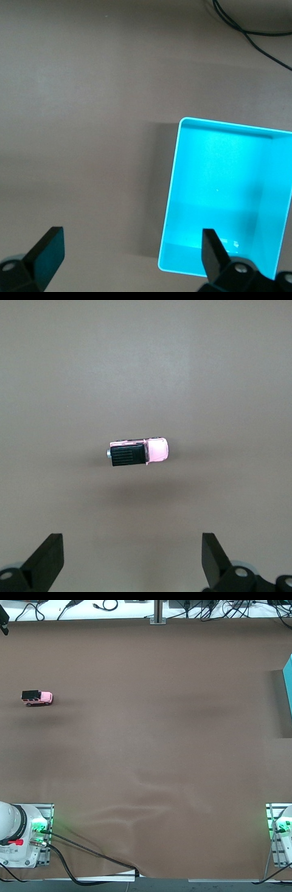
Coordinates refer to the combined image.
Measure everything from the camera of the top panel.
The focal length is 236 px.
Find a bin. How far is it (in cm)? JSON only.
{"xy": [232, 195], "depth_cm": 55.3}
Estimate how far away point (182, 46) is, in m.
0.529
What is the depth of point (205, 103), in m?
0.538
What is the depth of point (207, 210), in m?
0.558
